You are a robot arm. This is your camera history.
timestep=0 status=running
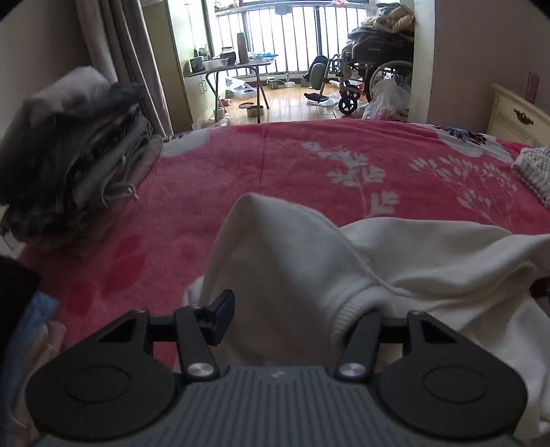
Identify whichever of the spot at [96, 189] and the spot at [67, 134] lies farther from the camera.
the spot at [96, 189]

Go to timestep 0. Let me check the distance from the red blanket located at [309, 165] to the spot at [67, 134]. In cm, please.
29.3 cm

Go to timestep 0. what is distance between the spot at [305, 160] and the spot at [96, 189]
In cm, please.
26.0 cm

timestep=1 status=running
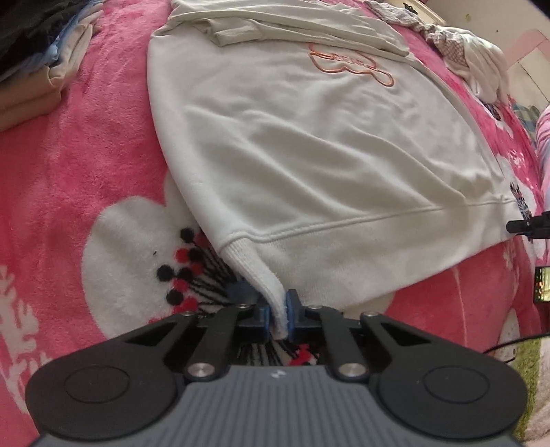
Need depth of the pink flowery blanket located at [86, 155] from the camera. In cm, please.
15.8 cm

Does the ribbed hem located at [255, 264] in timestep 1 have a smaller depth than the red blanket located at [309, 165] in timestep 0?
yes

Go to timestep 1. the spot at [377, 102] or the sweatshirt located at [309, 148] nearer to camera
the sweatshirt located at [309, 148]

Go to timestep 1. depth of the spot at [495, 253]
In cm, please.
26.8 cm

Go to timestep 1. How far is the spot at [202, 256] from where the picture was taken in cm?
16.2 cm

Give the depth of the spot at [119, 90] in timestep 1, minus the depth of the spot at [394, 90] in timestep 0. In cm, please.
-113.4 cm

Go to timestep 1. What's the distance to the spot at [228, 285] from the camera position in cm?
15.7 cm

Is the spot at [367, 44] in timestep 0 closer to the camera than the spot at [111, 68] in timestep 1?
no

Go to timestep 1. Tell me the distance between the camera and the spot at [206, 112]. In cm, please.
18.8 cm

